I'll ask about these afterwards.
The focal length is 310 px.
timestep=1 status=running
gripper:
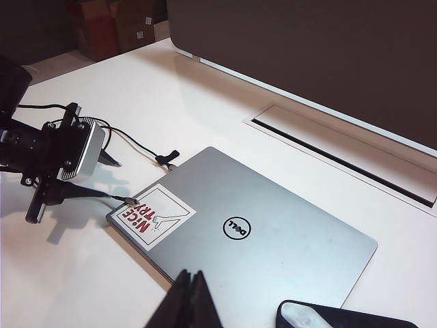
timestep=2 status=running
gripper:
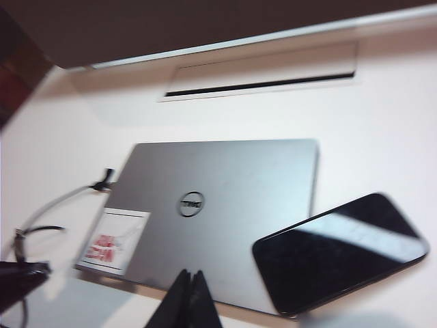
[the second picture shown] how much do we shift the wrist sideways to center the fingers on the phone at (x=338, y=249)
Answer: 4.9 in to the right
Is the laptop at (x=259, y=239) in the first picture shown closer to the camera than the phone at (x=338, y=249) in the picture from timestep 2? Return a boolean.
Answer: false
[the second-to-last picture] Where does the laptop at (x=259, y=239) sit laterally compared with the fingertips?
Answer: 2.2 in to the right
